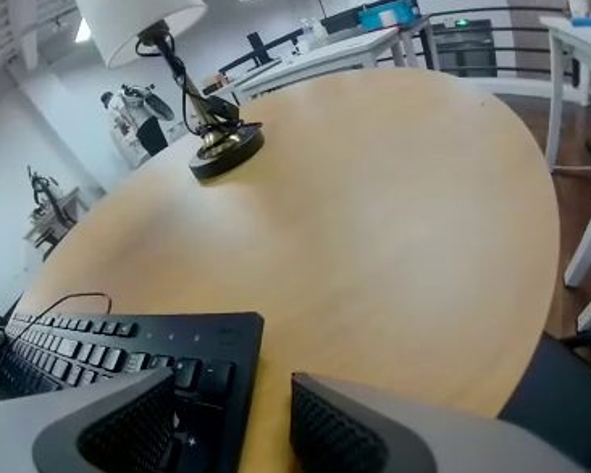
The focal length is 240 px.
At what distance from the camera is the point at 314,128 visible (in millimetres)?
358

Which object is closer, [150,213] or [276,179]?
[276,179]

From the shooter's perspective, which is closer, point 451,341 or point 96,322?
point 451,341

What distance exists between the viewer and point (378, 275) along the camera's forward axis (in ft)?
0.46

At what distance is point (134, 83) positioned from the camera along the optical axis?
11.227ft

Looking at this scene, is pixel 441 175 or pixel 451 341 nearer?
pixel 451 341

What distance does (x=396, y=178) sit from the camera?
0.20 meters

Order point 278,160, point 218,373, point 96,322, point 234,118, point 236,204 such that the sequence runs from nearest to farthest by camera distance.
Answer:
point 218,373 → point 96,322 → point 236,204 → point 278,160 → point 234,118

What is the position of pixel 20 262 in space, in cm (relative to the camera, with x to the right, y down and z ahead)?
(-433.1, 33.8, 235.9)

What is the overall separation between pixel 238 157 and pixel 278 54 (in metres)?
5.96

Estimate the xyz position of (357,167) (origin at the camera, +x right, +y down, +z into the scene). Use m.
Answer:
(0.060, -0.065, 0.234)

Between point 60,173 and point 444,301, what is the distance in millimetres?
4730

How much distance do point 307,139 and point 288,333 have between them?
10.83 inches

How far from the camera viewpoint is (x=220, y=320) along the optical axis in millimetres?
122

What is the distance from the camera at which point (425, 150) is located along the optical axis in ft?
0.71

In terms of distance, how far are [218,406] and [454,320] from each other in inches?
4.49

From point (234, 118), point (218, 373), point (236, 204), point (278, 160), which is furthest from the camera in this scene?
point (234, 118)

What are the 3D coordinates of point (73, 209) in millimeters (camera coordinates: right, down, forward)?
(-3552, -531, 2958)

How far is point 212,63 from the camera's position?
4467mm

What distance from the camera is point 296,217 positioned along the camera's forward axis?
0.21m

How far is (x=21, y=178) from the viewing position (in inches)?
88.81

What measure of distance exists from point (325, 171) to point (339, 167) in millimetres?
15

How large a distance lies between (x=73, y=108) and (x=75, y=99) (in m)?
0.17
